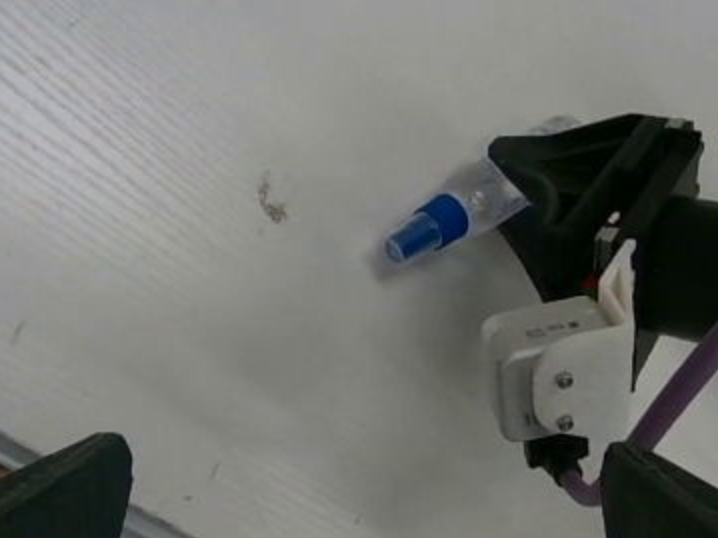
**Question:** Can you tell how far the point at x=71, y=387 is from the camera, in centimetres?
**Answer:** 30.1 cm, roughly.

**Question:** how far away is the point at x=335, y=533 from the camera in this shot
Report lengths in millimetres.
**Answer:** Somewhere near 341 mm.

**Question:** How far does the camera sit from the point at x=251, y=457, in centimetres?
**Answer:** 32.9 cm or so.

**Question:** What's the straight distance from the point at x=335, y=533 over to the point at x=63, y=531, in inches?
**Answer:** It comes to 9.4 in.

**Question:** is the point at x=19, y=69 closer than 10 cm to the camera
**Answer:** no

